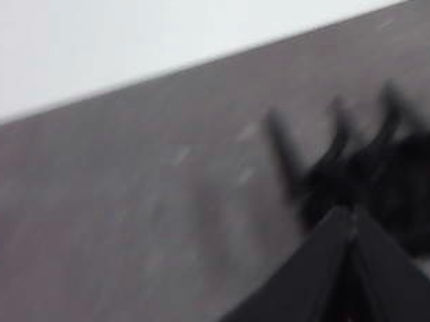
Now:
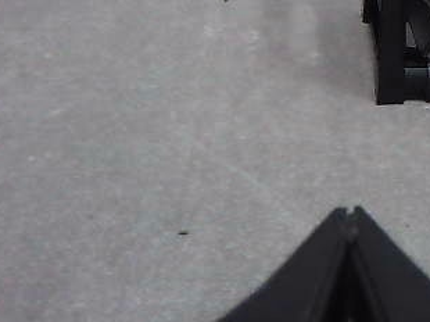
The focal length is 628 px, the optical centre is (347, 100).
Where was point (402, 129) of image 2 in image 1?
hidden
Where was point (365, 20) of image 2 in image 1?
[289, 203]
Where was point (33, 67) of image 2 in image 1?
out of view
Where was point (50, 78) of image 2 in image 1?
out of view
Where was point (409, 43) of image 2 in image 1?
hidden
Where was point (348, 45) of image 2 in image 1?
[284, 234]
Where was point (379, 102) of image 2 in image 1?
hidden
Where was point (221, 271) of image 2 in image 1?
out of view
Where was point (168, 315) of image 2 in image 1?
out of view
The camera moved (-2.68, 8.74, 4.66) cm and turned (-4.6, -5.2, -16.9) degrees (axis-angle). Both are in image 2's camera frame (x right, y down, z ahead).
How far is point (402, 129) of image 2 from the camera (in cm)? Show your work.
Match in image 1: hidden, so can't triangulate
Depth by eye: about 34.9 cm
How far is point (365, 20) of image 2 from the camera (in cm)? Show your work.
Match in image 1: (289, 203)
Lens distortion: small
Without the rotation = (289, 203) rotated by (4.6, 5.2, 16.9) degrees = (326, 139)
Shift in y = 139 - 20 = 119 px
Pixels from centre = 139 - 100 = 39 px
Depth = (focal length * move down - pixels from centre * move ahead) / shift = (628 * 8.74 - 39 * 4.66) / 119 = (5488.72 - 181.74) / 119 = 5306.98 / 119 = 44.6 cm
